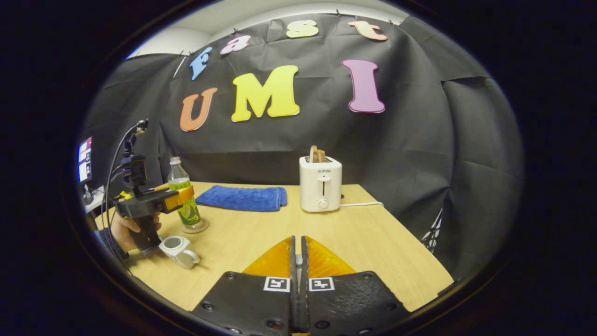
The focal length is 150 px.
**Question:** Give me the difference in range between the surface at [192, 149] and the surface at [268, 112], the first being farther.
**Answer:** 16.1cm

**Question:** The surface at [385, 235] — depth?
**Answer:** 31.5cm

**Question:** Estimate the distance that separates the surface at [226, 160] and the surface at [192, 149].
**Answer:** 31.0cm

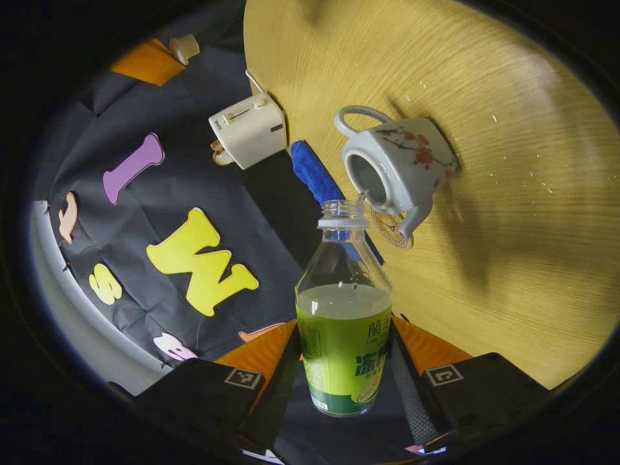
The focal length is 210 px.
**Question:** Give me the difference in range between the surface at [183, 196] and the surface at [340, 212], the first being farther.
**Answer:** 42.4cm

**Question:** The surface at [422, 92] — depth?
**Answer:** 10.0cm

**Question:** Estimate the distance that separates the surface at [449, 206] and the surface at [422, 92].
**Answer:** 12.2cm

